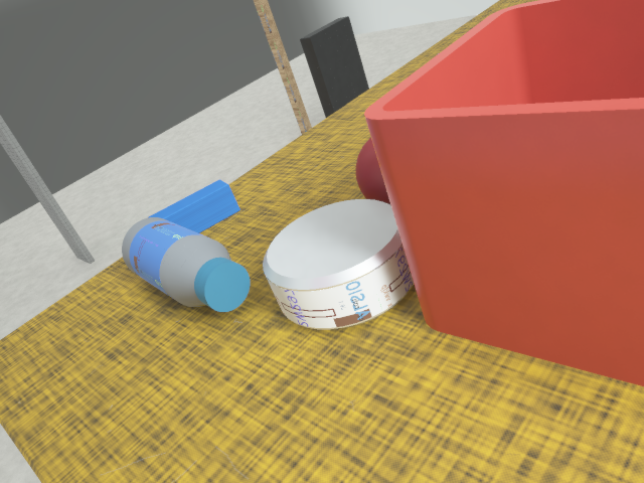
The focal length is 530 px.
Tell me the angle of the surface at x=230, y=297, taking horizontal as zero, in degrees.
90°

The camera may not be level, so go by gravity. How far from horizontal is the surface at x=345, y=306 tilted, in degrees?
90°

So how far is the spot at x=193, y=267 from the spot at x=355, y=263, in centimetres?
10.5 centimetres

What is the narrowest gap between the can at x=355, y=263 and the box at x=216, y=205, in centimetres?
13.1 centimetres

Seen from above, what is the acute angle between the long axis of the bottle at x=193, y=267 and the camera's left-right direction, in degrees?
48°

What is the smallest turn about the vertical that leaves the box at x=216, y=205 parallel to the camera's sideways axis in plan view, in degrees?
31°

